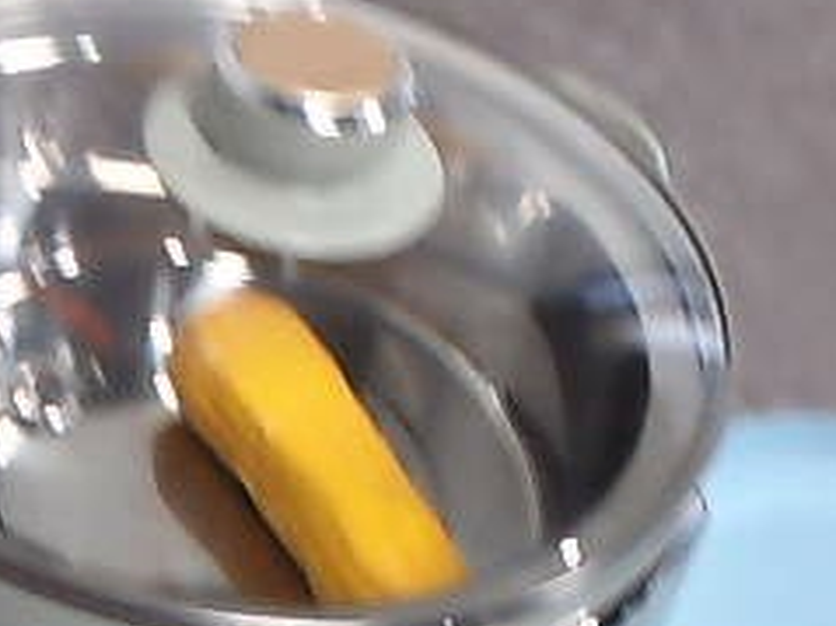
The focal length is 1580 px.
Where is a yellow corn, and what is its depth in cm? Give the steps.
Location: (267, 400)
Edge pixels: (252, 498), (368, 420)
Span in the image = √((368 − 252)² + (498 − 420)²) = 140 px
True span ≈ 3.9 cm
Depth = focal length × true span ÷ span in the image = 1580 × 3.9 ÷ 140 = 44.0 cm
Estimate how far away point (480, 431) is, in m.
0.497
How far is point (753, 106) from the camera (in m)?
0.760
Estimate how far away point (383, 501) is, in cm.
42.6
